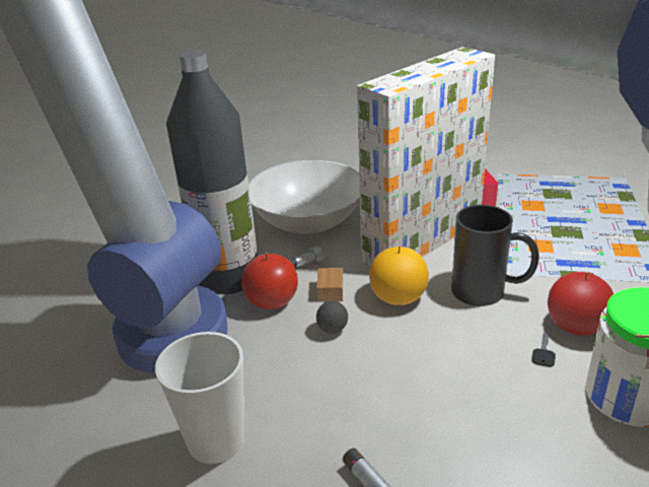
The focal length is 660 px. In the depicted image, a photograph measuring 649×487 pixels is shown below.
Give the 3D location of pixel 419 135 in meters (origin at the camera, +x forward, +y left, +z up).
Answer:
(0.824, -0.119, 0.135)

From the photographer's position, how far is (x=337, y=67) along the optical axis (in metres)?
1.650

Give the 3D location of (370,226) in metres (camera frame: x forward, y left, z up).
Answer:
(0.885, -0.062, 0.022)

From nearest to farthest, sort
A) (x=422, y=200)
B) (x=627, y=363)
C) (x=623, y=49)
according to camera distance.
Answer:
1. (x=623, y=49)
2. (x=627, y=363)
3. (x=422, y=200)

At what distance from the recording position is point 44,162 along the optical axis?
1.265 m

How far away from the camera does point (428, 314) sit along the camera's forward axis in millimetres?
830

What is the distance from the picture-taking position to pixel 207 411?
1.978 feet

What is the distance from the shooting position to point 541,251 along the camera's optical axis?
0.933 m

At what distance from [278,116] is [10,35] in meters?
0.813

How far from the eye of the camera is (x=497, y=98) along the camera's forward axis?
1422 millimetres

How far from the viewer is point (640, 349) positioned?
0.614 metres

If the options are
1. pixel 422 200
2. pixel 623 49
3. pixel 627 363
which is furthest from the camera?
pixel 422 200

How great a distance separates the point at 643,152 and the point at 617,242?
1.057 feet

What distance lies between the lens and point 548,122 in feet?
4.285

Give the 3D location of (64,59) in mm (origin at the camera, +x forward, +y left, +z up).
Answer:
(622, 244, 173)

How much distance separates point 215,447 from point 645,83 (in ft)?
1.602

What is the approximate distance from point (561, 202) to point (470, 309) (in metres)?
0.321

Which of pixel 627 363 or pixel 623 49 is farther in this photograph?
pixel 627 363

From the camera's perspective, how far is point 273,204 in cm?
105.3

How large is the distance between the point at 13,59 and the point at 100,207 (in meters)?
1.400

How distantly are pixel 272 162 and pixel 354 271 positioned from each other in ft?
1.243
